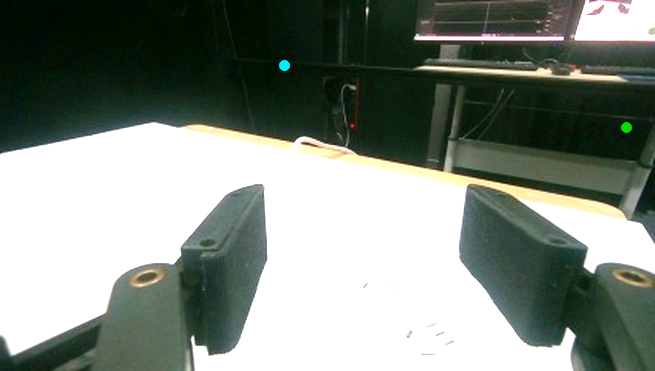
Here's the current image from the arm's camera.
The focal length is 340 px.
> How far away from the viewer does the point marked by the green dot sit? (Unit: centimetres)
160.2
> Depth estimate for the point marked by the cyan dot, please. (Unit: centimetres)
137.3
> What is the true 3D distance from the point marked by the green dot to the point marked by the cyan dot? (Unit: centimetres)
164.0
